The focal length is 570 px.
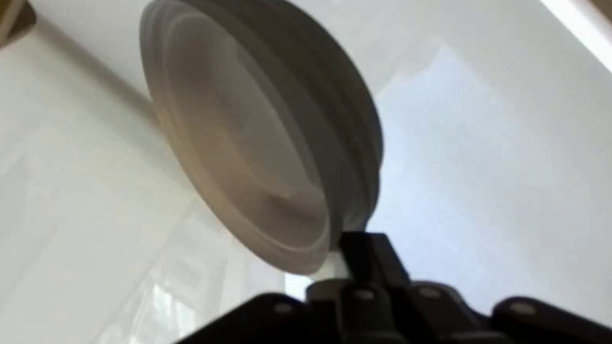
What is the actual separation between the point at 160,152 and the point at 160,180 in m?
0.045

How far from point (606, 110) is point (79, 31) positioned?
1.033m

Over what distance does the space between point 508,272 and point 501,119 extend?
0.965 feet

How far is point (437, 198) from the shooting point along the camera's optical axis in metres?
1.042

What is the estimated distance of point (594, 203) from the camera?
1.161 meters

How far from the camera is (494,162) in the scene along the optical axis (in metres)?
1.108

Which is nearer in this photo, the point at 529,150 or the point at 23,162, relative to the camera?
the point at 23,162

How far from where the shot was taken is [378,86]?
106.3 centimetres

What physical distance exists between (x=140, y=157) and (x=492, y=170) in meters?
0.645

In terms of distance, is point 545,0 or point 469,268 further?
point 545,0

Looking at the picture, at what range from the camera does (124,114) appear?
0.877 meters

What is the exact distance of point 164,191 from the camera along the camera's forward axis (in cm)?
87.0

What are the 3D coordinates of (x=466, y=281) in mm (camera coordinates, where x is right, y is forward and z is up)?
(277, 1015, -192)

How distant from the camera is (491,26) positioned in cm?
119.4

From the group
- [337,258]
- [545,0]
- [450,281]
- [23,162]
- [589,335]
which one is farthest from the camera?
[545,0]

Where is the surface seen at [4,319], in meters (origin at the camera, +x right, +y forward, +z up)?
(-0.415, 0.743, -0.202)

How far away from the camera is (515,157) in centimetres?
112.8
